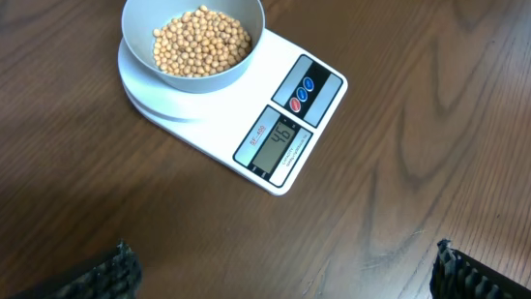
In the plane normal to the approach direction, the tool must move to align with the small round white bowl at pixel (240, 4) by 5 cm to the left and 7 cm up.
The forward distance from the fingertips along the gripper's axis to the small round white bowl at pixel (240, 4) is 27 cm.
